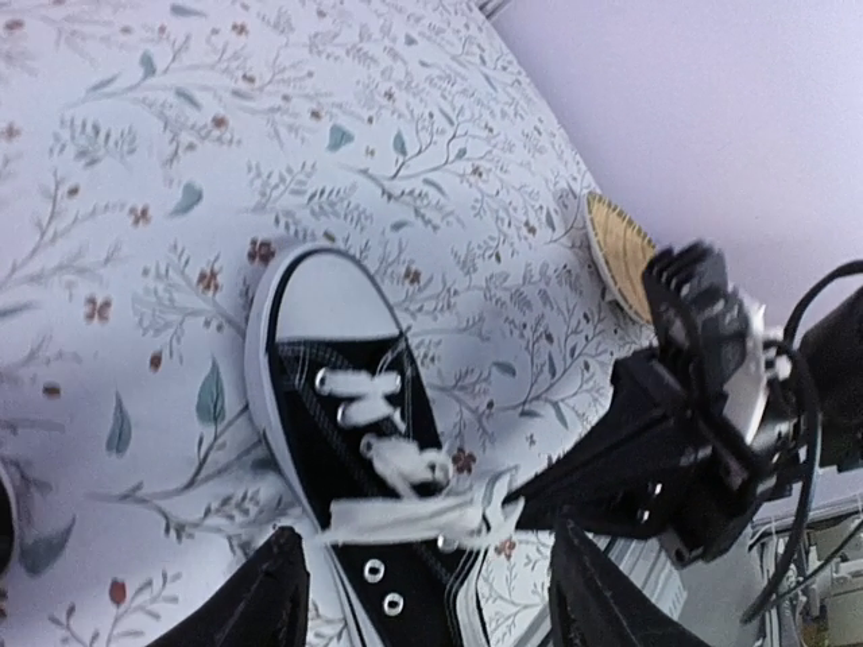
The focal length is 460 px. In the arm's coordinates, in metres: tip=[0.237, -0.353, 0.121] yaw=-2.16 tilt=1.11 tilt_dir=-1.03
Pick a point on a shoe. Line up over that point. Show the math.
Shoe: pixel (340, 407)
Going straight down, the gripper lands at: (251, 539)
Error right in the picture ≈ 0.020 m
Error up in the picture ≈ 0.058 m
Picture right, in the arm's axes = (cos(yaw), sin(yaw)) = (cos(-2.16), sin(-2.16)) = (-0.556, -0.831)
Picture up, in the arm's axes = (-sin(yaw), cos(yaw)) = (0.831, -0.556)
Move = error right * picture right + error up * picture up = 0.020 * (-0.556, -0.831) + 0.058 * (0.831, -0.556) = (0.037, -0.049) m
New position = tip + move = (0.237, -0.353) + (0.037, -0.049) = (0.274, -0.402) m
Length of the move = sqrt(0.037^2 + (-0.049)^2) = 0.061 m
Lined up already (within 0.02 m)? 0.061 >= 0.02, so no
